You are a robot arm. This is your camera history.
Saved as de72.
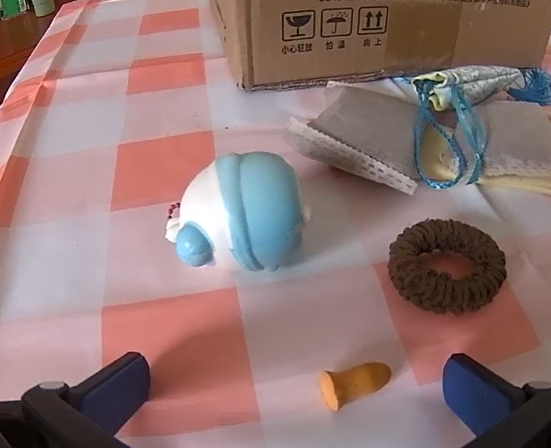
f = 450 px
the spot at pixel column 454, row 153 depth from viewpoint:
21 centimetres
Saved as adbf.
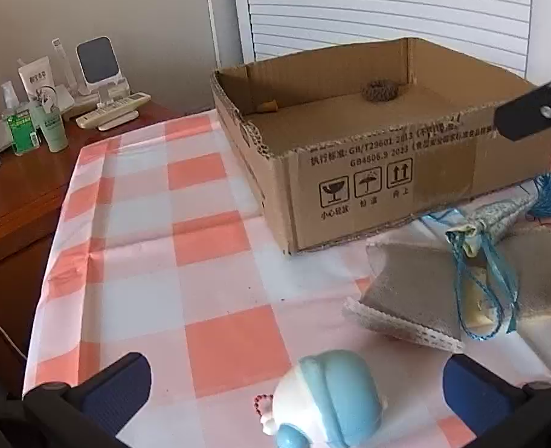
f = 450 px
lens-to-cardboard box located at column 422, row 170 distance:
30 centimetres
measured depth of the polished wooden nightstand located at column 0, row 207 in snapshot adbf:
56 centimetres
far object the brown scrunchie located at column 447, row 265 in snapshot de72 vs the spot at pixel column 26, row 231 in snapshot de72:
the spot at pixel column 26, row 231 in snapshot de72
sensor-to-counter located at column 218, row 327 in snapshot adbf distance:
27 centimetres
